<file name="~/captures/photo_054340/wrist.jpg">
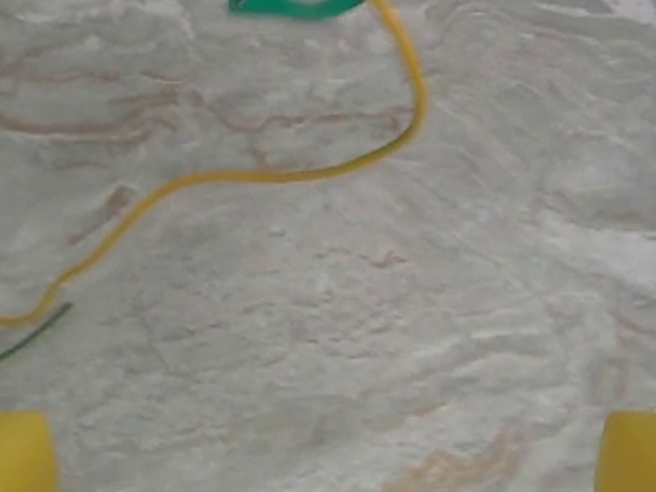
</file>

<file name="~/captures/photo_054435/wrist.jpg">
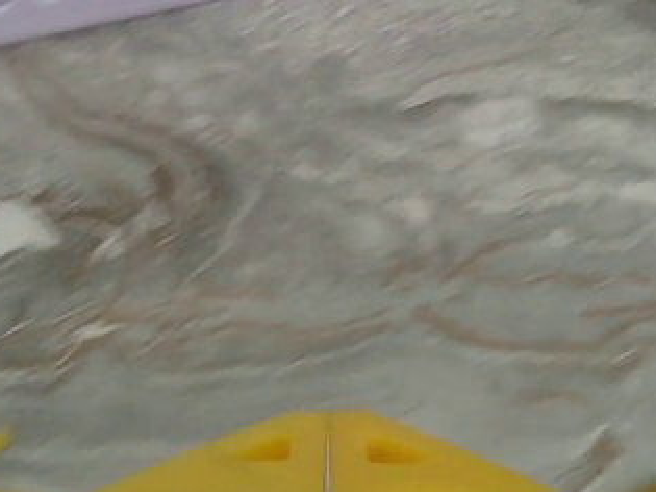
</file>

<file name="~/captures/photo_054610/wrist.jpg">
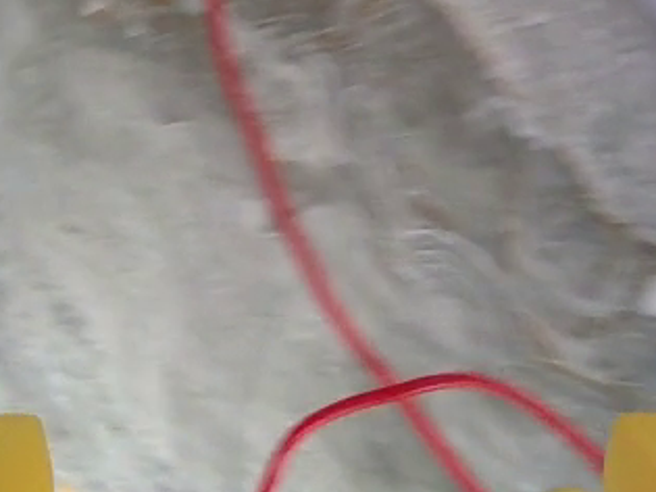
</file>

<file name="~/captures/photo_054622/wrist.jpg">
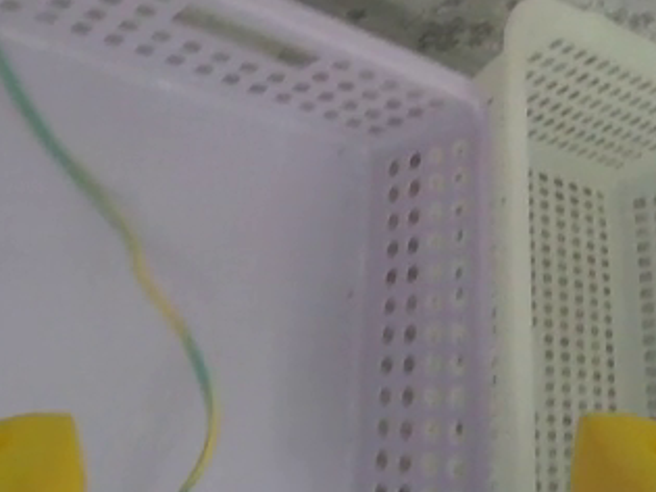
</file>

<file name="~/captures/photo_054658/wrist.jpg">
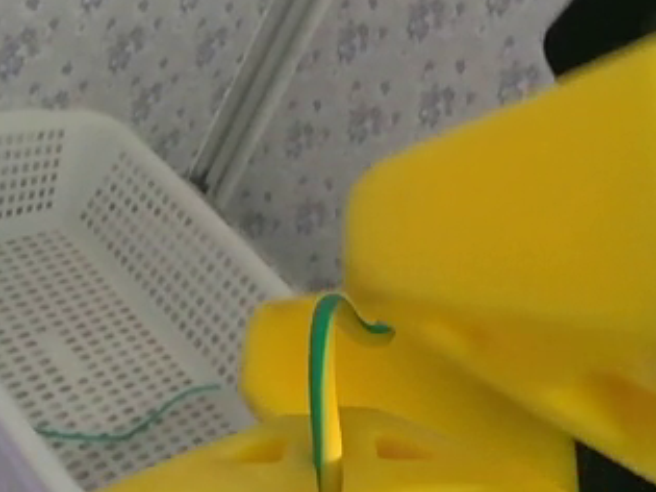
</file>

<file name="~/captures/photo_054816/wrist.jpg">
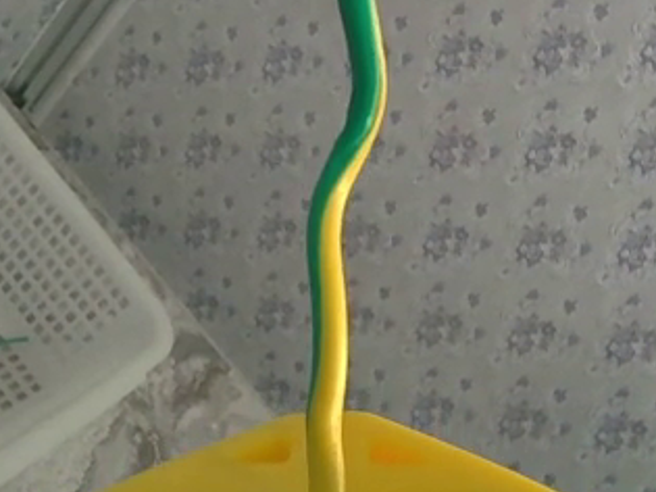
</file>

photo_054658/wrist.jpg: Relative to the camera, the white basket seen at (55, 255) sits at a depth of 719mm.
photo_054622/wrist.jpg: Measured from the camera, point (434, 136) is 414mm away.
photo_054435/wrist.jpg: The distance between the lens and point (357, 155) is 219mm.
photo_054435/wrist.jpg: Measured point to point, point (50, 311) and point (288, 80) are 90mm apart.
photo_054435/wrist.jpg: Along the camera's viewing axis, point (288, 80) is 230mm out.
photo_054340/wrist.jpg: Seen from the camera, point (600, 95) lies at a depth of 318mm.
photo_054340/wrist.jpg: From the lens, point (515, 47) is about 310mm away.
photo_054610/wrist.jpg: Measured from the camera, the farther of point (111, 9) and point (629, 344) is point (629, 344).
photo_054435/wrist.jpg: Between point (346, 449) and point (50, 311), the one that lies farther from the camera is point (50, 311).
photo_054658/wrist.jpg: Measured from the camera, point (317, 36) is 862mm away.
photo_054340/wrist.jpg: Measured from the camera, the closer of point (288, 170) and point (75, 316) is point (75, 316).
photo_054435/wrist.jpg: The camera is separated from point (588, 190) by 213mm.
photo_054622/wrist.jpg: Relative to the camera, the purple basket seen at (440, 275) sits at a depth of 400mm.
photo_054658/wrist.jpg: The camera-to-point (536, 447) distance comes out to 133mm.
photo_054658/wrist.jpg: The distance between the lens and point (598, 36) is 171mm.
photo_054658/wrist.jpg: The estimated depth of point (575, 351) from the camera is 71mm.
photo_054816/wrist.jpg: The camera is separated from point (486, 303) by 774mm.
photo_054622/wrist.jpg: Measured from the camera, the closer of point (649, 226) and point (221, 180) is point (221, 180).
